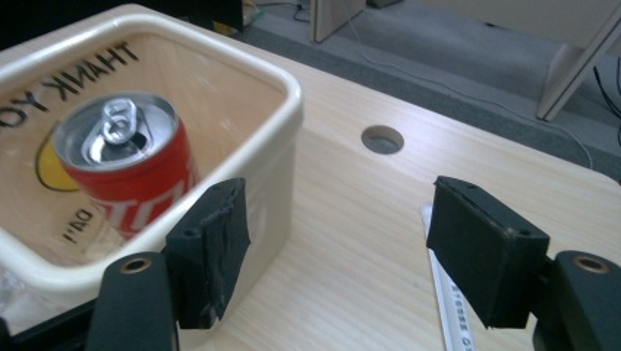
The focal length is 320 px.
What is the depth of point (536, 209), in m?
0.31
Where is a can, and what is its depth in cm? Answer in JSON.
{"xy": [122, 145], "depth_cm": 14.6}
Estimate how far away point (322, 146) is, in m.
0.36
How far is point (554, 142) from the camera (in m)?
1.30
